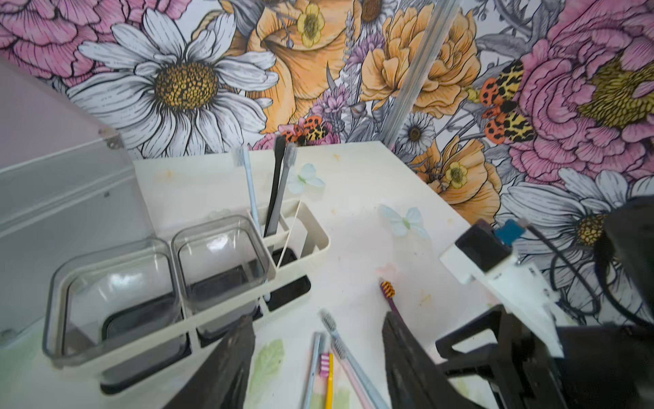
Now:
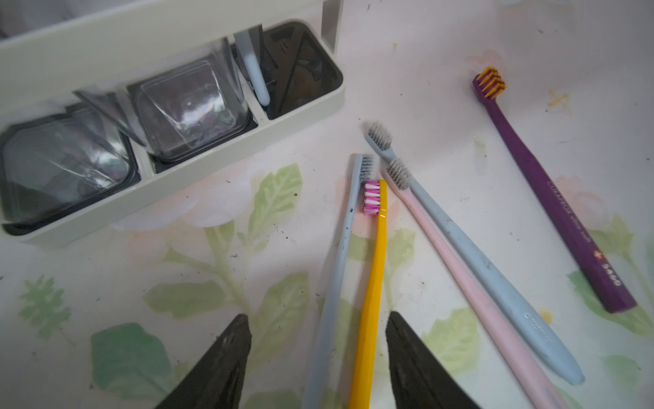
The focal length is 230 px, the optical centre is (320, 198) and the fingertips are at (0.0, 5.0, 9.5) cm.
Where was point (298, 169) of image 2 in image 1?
[282, 342]
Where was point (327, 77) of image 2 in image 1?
[302, 283]
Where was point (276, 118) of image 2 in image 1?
[273, 310]
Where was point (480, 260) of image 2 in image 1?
out of view
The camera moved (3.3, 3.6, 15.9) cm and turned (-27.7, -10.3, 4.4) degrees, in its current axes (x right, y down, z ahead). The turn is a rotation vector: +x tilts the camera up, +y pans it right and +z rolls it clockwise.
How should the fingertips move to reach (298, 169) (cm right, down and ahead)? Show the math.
Match in image 1: (282, 342)
Lens distortion: small, but non-square pixels can throw off triangulation
Estimated depth ≈ 16.7 cm
Right of the camera = (x - centre x) · depth / focal length = (298 - 320) · 16.7 / 230 = -1.6 cm
Down from the camera = (y - centre y) · depth / focal length = (169 - 198) · 16.7 / 230 = -2.1 cm
Offset = (right, down, depth) - fingertips = (-1.6, -2.1, 16.7) - (0.0, 5.0, 9.5) = (-1.6, -7.1, 7.2) cm
Is that point where the fingertips would close? no
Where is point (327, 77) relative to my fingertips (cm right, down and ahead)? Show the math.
Match in image 1: (302, 283)
Lens distortion: small, but non-square pixels can throw off triangulation
Estimated depth ≈ 17.5 cm
Right of the camera ≈ 0.6 cm
Down from the camera ≈ -8.6 cm
Offset = (right, down, depth) - fingertips = (0.6, -8.6, 17.5) - (0.0, 5.0, 9.5) = (0.6, -13.6, 8.0) cm
Is that point where the fingertips would close? no
